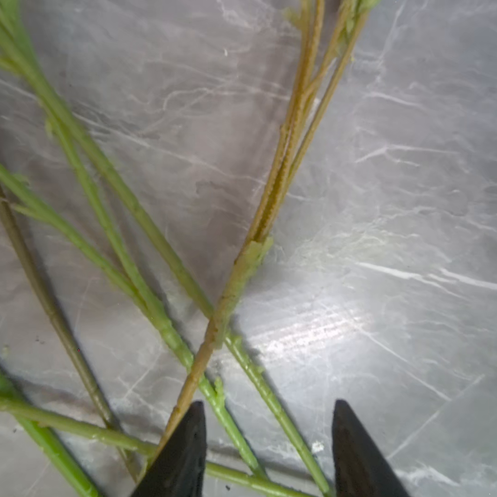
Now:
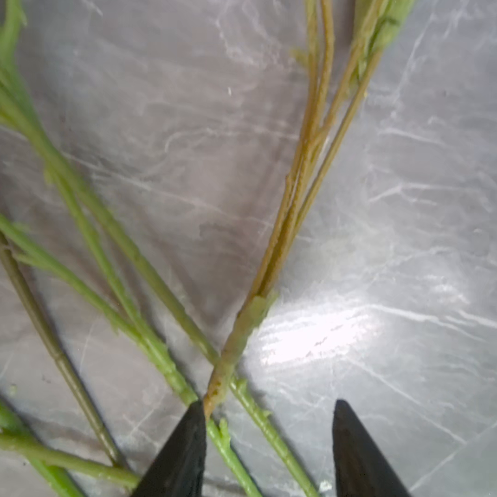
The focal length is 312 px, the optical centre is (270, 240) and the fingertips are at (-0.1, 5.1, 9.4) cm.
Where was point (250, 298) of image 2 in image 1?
[247, 244]
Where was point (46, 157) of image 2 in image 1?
[47, 103]
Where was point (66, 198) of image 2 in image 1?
[66, 147]
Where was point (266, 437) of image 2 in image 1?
[260, 394]
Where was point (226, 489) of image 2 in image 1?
[220, 453]
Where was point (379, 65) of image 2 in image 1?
[365, 28]
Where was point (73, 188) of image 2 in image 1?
[74, 136]
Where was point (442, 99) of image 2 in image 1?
[421, 65]
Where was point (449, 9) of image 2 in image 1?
out of view
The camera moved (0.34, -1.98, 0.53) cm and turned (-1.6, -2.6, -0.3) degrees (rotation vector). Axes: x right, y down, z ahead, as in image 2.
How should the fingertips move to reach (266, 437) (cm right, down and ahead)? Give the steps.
Same point in image 1: (260, 394)
Lens distortion: small
Corrected for the turn = (260, 394) rotated by (1.6, 2.6, 0.3) degrees = (273, 383)
Parallax in y = 383 - 437 = -54 px
Pixels from centre = 383 - 240 = 143 px
Depth = (focal length * move down - pixels from centre * move ahead) / parallax = (312 * (-1.98) - 143 * 0.53) / (-54) = (-617.76 - 75.79) / (-54) = -693.55 / (-54) = 12.8 cm
Right of the camera ~ -0.1 cm
Down from the camera ~ 7.5 cm
Offset = (right, down, depth) - fingertips = (-0.1, 7.5, 12.8) - (-0.1, 5.1, 9.4) = (0.0, 2.4, 3.4) cm
Would closing now pinch that exact spot? no
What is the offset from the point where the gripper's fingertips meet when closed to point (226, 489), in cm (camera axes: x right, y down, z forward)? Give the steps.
Same point in image 1: (220, 453)
Lens distortion: small
Corrected for the turn = (220, 453) rotated by (1.6, 2.6, 0.3) degrees = (234, 439)
Parallax in y = 439 - 489 = -50 px
Pixels from centre = 439 - 240 = 199 px
Depth = (focal length * move down - pixels from centre * move ahead) / parallax = (312 * (-1.98) - 199 * 0.53) / (-50) = (-617.76 - 105.47) / (-50) = -723.23 / (-50) = 14.5 cm
Right of the camera ~ -2.0 cm
Down from the camera ~ 10.8 cm
Offset = (right, down, depth) - fingertips = (-2.0, 10.8, 14.5) - (-0.1, 5.1, 9.4) = (-1.9, 5.7, 5.1) cm
Would closing now pinch that exact spot? no
